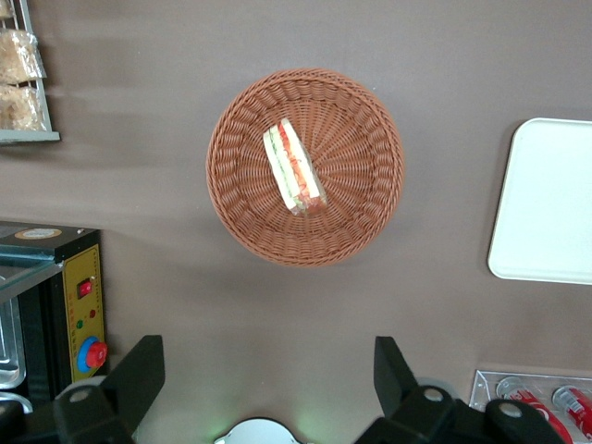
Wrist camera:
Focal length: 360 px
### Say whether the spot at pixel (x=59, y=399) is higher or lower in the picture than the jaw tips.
lower

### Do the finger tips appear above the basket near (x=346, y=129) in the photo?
no

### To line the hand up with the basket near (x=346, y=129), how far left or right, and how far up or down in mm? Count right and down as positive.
89, -135

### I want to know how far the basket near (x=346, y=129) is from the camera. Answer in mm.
554

